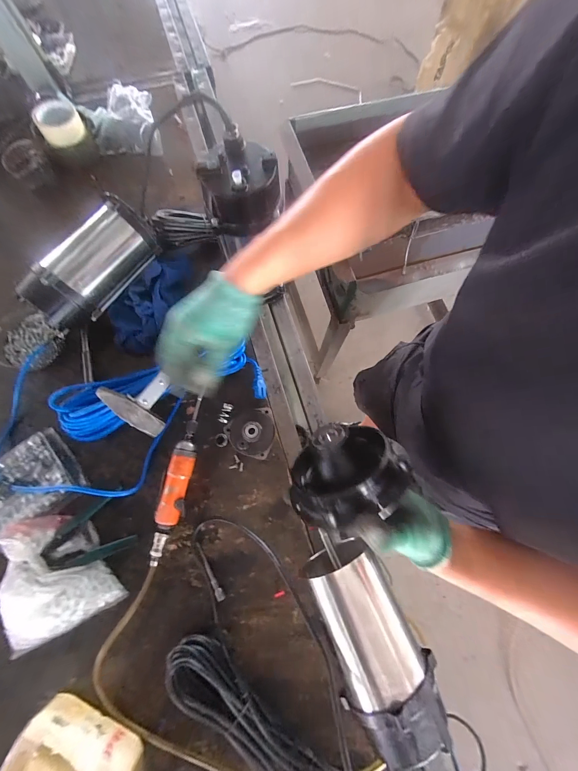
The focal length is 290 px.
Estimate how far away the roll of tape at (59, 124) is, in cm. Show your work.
Opposite edges: (45, 100), (75, 146)
Actual size ≈ 12.7 cm
Apparent size = sqrt((75 - 45)^2 + (146 - 100)^2) = 55 px
Depth = focal length * actual size / apparent size = 290 * 12.7 / 55 = 67.0 cm
